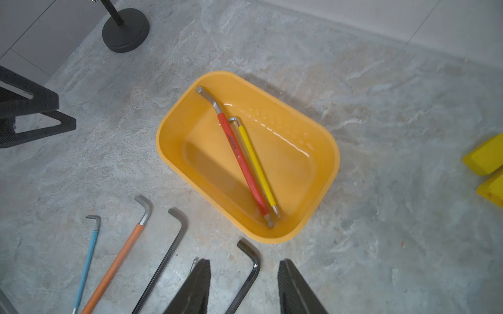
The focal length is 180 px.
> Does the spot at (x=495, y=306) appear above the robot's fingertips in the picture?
no
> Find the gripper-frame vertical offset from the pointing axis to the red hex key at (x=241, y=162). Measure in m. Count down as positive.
0.043
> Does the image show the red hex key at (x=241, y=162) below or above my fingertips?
above
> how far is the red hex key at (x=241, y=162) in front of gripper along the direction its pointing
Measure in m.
0.203
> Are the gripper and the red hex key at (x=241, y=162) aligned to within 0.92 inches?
no
